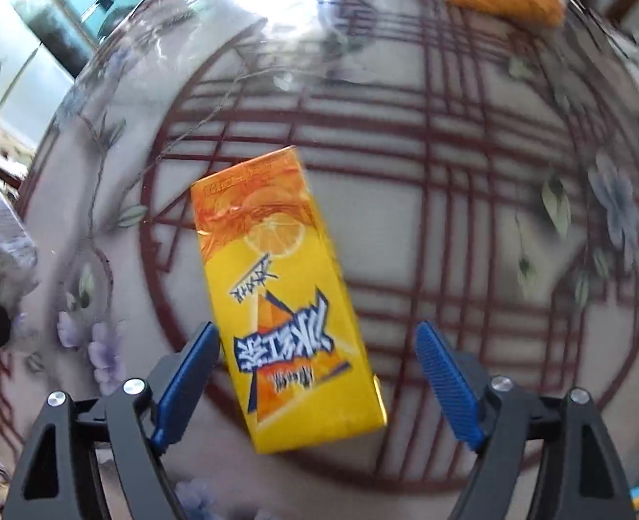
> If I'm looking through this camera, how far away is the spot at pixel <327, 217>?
Its depth is about 167 mm.
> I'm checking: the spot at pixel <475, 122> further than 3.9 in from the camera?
yes
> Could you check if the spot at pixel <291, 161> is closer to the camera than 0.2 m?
yes
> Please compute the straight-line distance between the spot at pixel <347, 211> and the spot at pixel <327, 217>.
About 12 mm, straight-line.
